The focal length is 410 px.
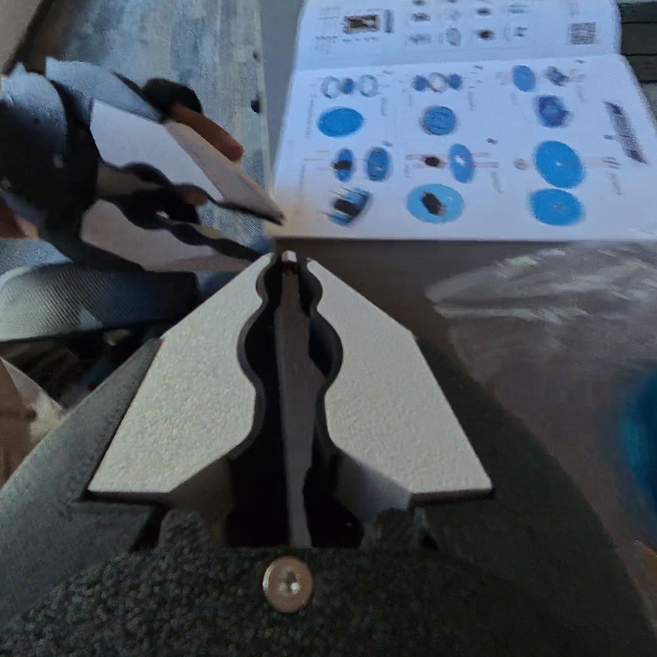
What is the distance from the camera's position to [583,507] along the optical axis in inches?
2.63

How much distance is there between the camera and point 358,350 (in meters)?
0.09

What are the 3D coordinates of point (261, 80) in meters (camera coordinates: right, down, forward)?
(-0.068, -0.246, 0.381)

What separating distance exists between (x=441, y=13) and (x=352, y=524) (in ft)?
1.47

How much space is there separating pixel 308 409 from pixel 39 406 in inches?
11.58

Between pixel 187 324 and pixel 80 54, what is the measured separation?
2.57 metres

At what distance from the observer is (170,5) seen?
6.770ft

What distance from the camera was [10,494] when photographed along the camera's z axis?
0.06 meters

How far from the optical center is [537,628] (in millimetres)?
50

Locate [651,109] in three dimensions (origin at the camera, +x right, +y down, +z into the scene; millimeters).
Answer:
(252, -175, 333)

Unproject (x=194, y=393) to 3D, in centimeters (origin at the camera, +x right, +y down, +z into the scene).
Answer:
(-2.7, 1.3, 8.0)

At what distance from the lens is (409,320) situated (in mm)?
253

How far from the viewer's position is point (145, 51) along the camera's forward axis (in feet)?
6.05

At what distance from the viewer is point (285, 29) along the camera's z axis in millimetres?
423

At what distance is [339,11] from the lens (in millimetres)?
403

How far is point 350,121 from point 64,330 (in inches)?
13.61
